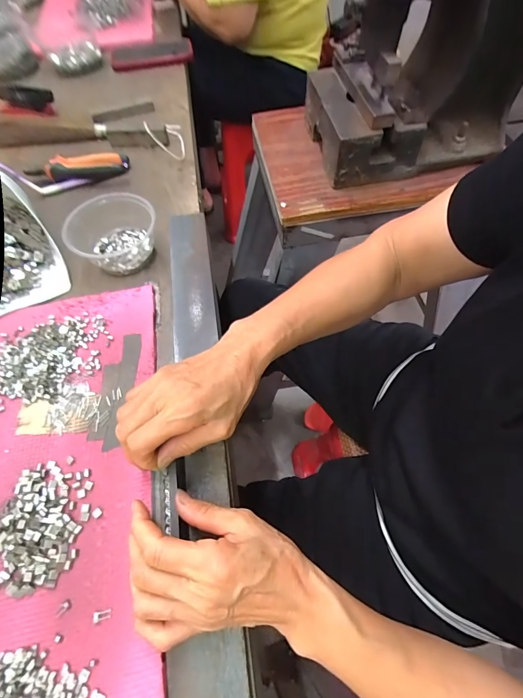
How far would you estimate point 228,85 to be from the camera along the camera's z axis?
0.936m

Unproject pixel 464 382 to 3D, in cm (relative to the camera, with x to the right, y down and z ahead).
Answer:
(16.3, 2.7, 27.2)

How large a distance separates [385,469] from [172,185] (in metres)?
0.487

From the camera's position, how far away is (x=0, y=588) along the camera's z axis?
0.265m

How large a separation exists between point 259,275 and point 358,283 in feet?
2.489

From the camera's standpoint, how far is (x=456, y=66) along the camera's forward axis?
48.7cm

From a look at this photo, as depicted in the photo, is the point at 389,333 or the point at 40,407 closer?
the point at 40,407

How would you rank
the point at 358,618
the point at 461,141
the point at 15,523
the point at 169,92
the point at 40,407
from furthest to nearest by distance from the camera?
the point at 169,92 → the point at 461,141 → the point at 40,407 → the point at 15,523 → the point at 358,618

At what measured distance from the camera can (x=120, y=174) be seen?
51.2 centimetres

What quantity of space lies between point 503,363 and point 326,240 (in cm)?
39.6

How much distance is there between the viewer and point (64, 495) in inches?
11.58

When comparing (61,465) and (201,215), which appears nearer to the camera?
(61,465)

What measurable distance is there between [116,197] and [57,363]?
0.211 m

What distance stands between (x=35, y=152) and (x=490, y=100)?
0.721 metres

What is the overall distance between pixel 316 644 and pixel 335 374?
1.176ft

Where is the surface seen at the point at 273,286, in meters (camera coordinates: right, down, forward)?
(0.020, -0.106, 0.575)

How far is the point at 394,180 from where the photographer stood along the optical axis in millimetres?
541

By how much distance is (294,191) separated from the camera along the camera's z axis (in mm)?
544

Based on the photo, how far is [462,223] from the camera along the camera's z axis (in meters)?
0.278

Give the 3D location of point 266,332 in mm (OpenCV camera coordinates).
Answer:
(4, -14, 293)

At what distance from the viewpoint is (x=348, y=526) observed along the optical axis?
1.421ft

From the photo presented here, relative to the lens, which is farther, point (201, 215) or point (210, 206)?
point (210, 206)

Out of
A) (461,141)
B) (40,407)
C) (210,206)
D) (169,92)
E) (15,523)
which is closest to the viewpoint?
(15,523)
